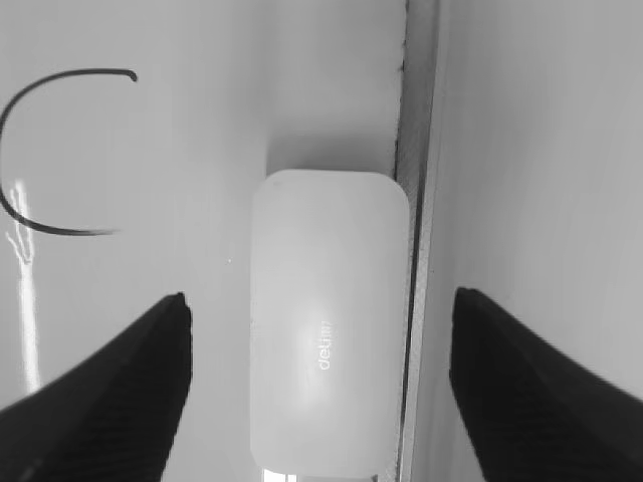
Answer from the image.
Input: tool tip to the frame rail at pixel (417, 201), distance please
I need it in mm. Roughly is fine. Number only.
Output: 119
